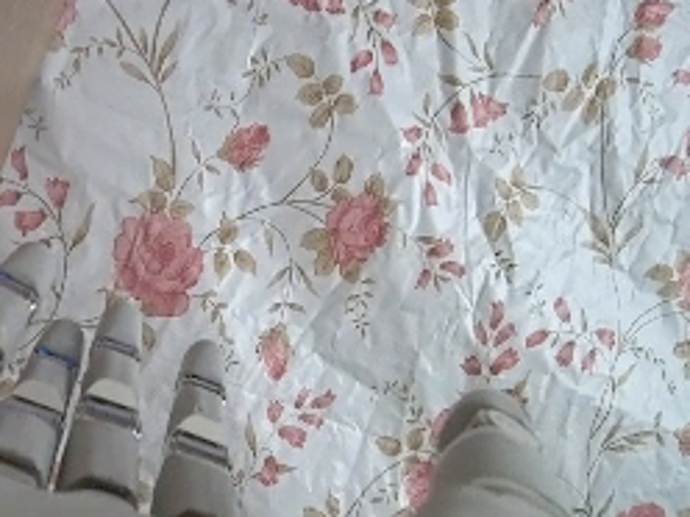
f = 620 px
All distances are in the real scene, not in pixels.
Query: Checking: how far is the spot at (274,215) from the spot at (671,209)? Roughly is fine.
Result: about 374 mm
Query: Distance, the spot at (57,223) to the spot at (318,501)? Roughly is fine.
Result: about 324 mm
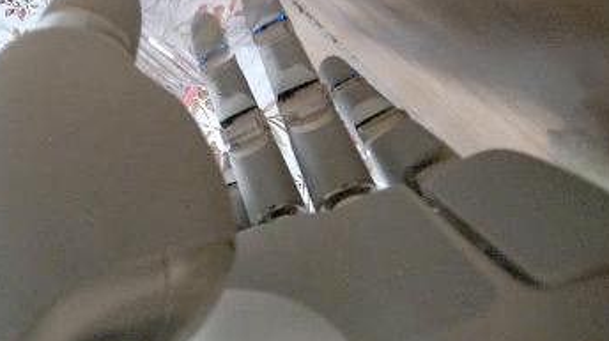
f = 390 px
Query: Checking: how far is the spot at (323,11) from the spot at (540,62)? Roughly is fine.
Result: about 134 mm
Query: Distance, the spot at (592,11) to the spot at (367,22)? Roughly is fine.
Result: about 105 mm
